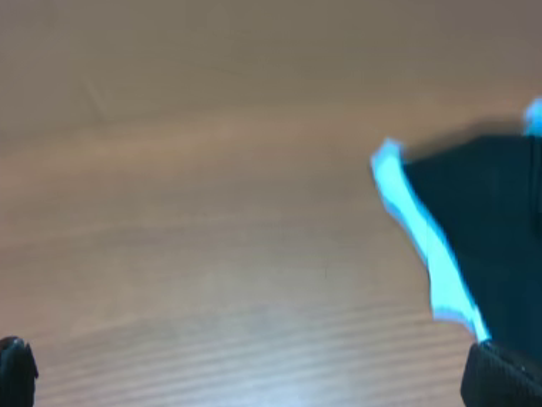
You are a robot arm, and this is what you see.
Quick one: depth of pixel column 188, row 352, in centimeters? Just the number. 41.1
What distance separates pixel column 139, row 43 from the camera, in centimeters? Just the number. 46.8
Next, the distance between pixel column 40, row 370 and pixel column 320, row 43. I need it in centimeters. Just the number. 42.1
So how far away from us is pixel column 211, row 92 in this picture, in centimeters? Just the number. 52.9
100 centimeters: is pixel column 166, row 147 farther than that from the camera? no
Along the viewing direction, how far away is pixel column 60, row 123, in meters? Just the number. 0.541
